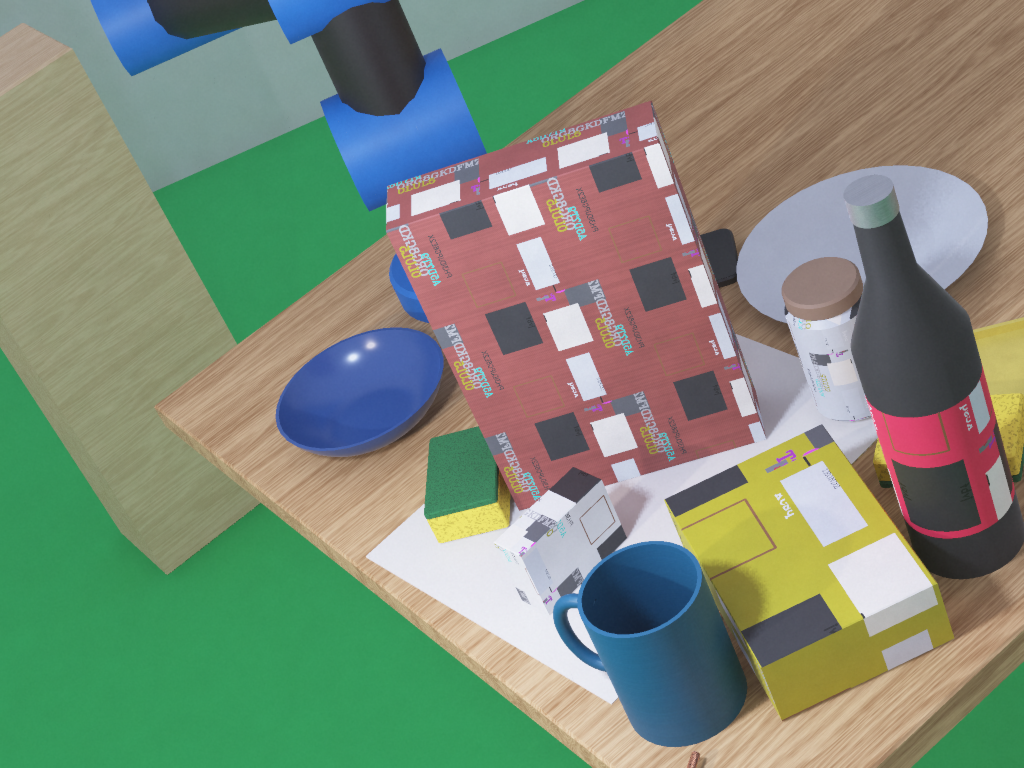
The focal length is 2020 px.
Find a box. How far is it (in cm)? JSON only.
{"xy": [560, 539], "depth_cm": 144.8}
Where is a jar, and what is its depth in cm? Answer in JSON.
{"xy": [827, 333], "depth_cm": 144.7}
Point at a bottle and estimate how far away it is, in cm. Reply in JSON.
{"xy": [929, 400], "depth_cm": 125.6}
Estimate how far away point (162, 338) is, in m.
2.98
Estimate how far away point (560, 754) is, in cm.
258.2
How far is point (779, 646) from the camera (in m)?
1.29
